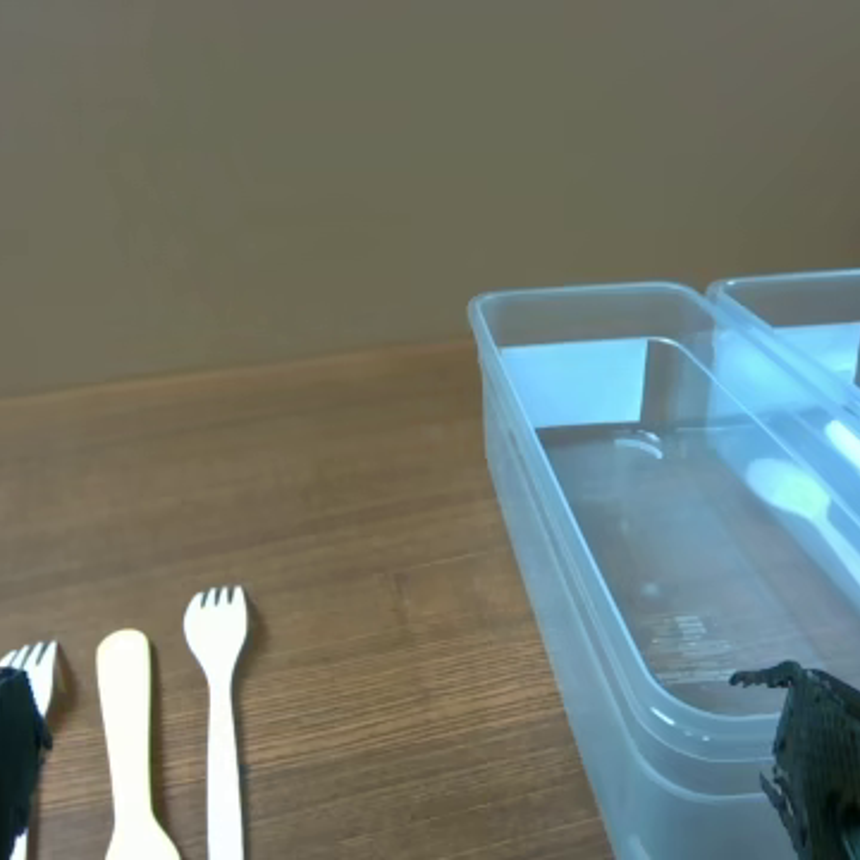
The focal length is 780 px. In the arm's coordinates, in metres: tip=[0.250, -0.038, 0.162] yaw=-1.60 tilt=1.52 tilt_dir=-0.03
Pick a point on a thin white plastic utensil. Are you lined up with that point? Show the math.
Thin white plastic utensil: pixel (132, 739)
Spot straight below the gripper: below the image
Error right in the image ≈ -0.115 m
Error up in the image ≈ 0.140 m
Image right, in the arm's axes = (cos(yaw), sin(yaw)) = (cos(-1.60), sin(-1.60)) = (-0.029, -1.000)
Image up, in the arm's axes = (-sin(yaw), cos(yaw)) = (1.000, -0.029)
Move = error right × image right + error up × image up = -0.115 × (-0.029, -1.000) + 0.140 × (1.000, -0.029) = (0.143, 0.111) m
Goal = tip + move = (0.250, -0.038) + (0.143, 0.111) = (0.393, 0.073) m
Distance to move = √(0.143² + 0.111²) = 0.181 m
Lined up (within 0.02 m)? 0.181 ≥ 0.02, so no
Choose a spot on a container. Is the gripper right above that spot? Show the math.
Container: pixel (732, 541)
Spot straight below the gripper: below the image
Error right in the image ≈ 0.158 m
Error up in the image ≈ 0.254 m
Image right, in the arm's axes = (cos(yaw), sin(yaw)) = (cos(-1.60), sin(-1.60)) = (-0.029, -1.000)
Image up, in the arm's axes = (-sin(yaw), cos(yaw)) = (1.000, -0.029)
Move = error right × image right + error up × image up = 0.158 × (-0.029, -1.000) + 0.254 × (1.000, -0.029) = (0.249, -0.165) m
Goal = tip + move = (0.250, -0.038) + (0.249, -0.165) = (0.499, -0.203) m
Distance to move = √(0.249² + (-0.165)²) = 0.299 m
Lined up (within 0.02 m)? 0.299 ≥ 0.02, so no
